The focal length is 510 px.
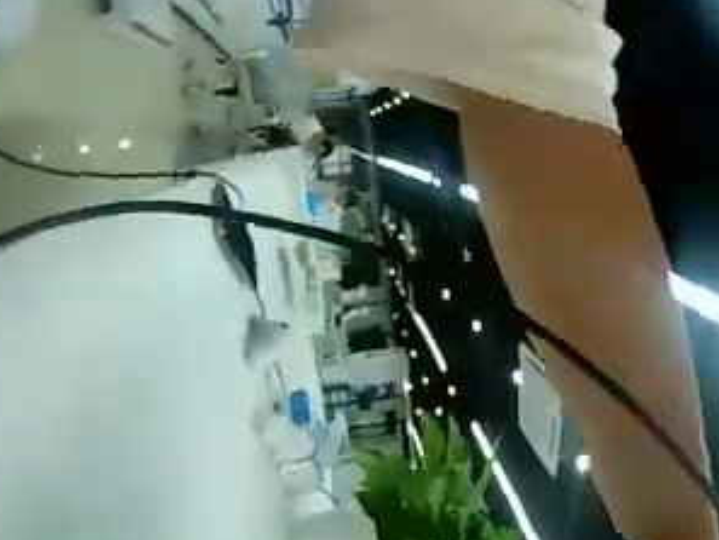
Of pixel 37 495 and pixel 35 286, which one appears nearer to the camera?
pixel 37 495

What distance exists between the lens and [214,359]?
50.2 cm

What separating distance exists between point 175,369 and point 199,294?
0.124 metres

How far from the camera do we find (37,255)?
20.5 centimetres

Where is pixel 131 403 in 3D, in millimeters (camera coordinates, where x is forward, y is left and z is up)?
(283, 140, -76)

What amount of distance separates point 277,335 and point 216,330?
16.5cm

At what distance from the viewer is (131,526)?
0.237 metres

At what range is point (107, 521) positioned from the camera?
213 millimetres

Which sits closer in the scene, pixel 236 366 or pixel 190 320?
pixel 190 320

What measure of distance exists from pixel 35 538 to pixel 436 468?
529mm

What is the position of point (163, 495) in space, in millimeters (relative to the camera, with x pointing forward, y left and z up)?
(293, 130, -142)

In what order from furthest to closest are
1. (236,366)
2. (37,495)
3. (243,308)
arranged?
(243,308)
(236,366)
(37,495)

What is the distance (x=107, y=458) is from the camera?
0.233 metres

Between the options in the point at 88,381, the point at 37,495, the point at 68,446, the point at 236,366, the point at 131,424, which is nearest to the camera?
the point at 37,495

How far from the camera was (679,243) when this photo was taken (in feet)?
8.336

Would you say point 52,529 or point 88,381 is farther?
point 88,381

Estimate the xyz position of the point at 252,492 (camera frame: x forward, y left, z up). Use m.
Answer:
(0.544, 0.126, -0.253)

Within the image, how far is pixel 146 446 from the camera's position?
28.7 cm

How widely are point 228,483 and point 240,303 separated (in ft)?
0.912

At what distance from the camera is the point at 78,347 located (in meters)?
0.231

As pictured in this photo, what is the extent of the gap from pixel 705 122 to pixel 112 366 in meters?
2.891

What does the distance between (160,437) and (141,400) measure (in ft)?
0.115

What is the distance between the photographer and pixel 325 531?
66.1 centimetres
